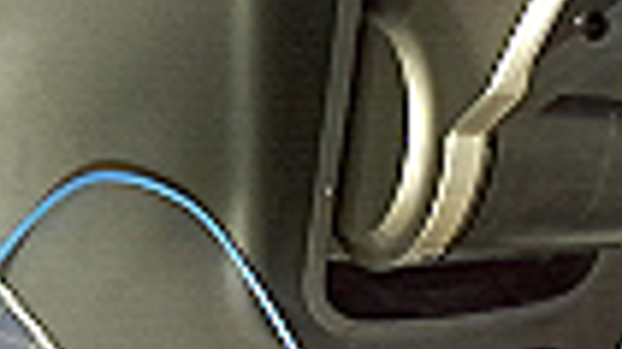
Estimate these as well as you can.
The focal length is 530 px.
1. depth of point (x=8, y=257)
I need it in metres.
I'd estimate 0.225 metres.
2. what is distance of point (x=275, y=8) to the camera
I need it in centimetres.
Somewhere near 24.8 centimetres.
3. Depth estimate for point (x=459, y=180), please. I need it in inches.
Estimated at 8.0 inches.
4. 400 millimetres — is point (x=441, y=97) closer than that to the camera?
yes
